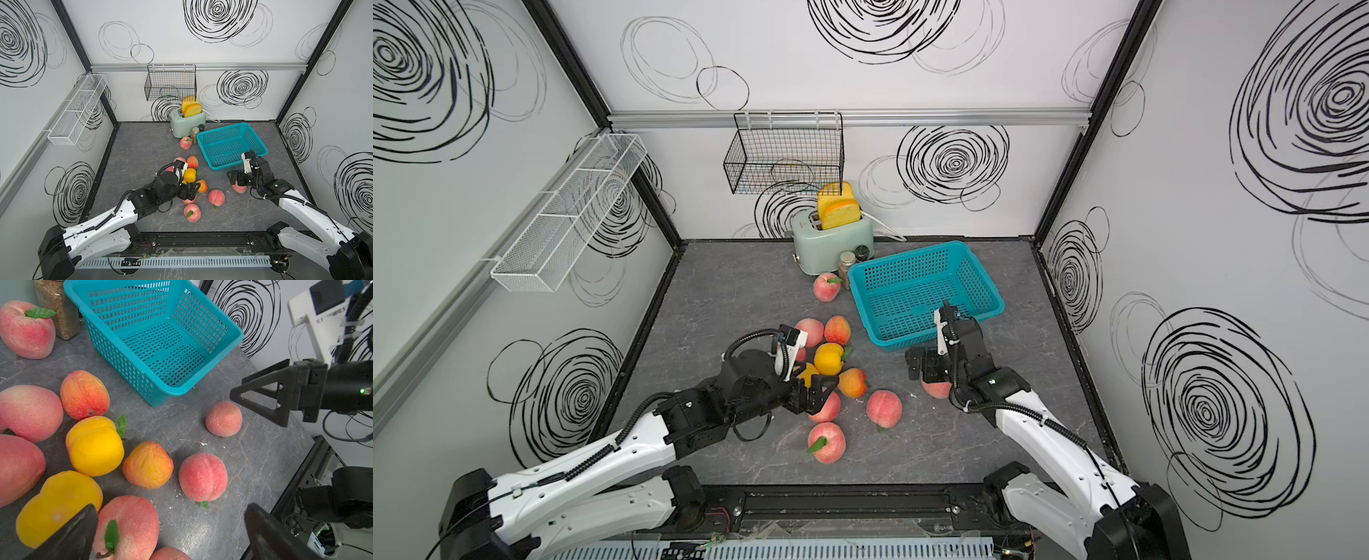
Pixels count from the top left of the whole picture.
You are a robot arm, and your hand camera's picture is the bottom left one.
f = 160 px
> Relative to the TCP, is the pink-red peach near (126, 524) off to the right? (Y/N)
N
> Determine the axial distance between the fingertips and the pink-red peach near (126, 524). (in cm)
4.1 cm ahead.
